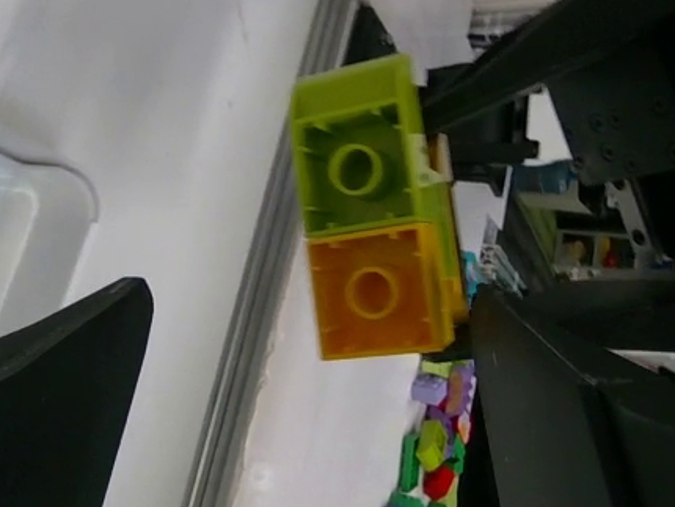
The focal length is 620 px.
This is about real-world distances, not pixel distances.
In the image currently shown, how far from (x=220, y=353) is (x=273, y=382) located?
0.213ft

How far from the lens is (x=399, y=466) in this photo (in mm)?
720

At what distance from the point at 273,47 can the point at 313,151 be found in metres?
0.295

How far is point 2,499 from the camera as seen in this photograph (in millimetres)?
87

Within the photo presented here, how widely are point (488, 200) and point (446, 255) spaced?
0.810 meters

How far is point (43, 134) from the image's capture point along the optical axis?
276mm

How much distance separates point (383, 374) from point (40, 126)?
0.455 meters

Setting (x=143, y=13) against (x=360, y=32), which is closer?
(x=143, y=13)

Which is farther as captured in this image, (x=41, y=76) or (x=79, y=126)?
(x=79, y=126)

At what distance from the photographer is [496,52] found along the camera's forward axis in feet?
0.542

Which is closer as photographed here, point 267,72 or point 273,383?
point 267,72

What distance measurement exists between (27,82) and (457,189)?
0.612m

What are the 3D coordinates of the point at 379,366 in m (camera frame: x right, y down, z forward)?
(0.042, 0.115, 0.638)

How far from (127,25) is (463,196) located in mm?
586

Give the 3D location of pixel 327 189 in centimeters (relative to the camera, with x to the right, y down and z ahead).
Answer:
(-0.3, -1.7, 16.2)

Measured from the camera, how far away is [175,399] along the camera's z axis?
374 mm

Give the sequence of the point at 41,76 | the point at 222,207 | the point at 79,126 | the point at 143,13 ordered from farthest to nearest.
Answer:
the point at 222,207 > the point at 143,13 > the point at 79,126 > the point at 41,76

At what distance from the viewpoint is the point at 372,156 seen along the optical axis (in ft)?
0.504

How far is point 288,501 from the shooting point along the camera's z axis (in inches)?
19.49

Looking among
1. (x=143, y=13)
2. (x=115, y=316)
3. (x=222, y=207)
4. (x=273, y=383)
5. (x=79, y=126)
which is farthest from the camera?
(x=273, y=383)

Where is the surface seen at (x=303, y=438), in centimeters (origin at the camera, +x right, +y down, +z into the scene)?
(-2.8, 15.1, 50.8)

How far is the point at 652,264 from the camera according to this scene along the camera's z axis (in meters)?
0.202

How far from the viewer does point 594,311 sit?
16.6cm
